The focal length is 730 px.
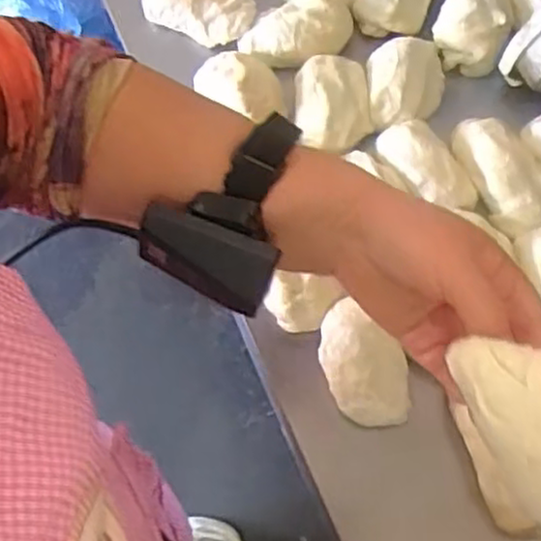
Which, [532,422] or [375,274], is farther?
[375,274]

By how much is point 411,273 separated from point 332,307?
0.160 meters

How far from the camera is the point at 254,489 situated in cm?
127.5

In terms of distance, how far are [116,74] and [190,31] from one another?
0.920ft

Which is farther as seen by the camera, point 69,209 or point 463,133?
point 463,133

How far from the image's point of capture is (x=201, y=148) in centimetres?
38.4

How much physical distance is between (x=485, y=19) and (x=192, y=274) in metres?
0.387

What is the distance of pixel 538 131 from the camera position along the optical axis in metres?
0.561

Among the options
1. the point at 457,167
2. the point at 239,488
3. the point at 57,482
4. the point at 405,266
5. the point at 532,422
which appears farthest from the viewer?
the point at 239,488

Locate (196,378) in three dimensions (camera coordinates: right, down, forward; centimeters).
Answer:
(-12.8, 18.7, 132.6)

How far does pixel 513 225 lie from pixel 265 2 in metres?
0.299

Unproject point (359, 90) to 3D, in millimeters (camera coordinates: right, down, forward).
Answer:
(73, -146, 584)

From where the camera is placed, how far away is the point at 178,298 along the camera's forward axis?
135.0cm

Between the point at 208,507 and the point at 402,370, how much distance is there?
2.859ft

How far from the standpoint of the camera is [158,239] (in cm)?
35.7

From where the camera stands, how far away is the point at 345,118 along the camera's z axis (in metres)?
0.585

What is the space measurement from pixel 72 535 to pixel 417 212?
8.45 inches

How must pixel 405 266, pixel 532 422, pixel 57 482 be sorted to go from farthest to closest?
pixel 405 266 > pixel 532 422 > pixel 57 482

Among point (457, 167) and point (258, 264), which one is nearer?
point (258, 264)

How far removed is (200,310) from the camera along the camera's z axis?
1.346 metres

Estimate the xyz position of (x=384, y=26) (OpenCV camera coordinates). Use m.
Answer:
(0.099, -0.211, 0.615)

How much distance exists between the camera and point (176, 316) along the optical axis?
53.07 inches

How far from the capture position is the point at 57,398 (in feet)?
0.959
